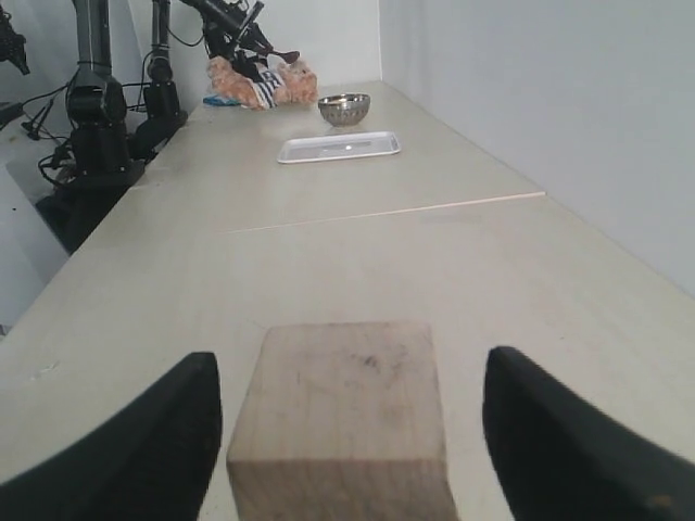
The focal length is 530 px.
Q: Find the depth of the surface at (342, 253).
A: 696 mm
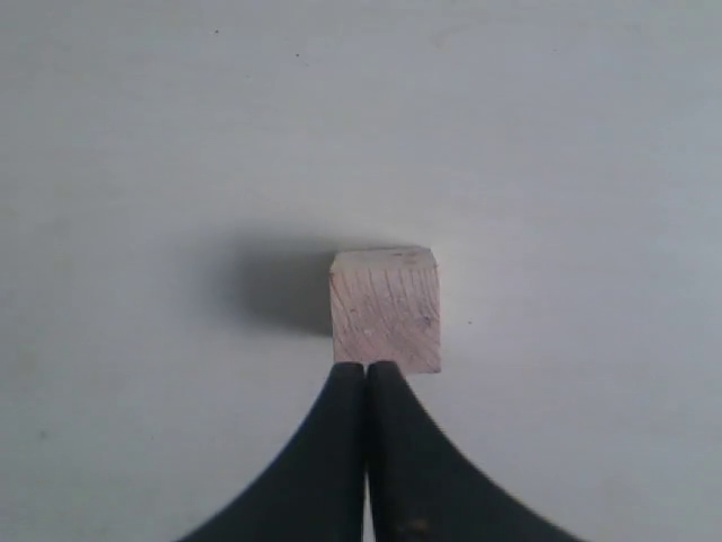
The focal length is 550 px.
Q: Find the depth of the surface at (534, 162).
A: 225 mm
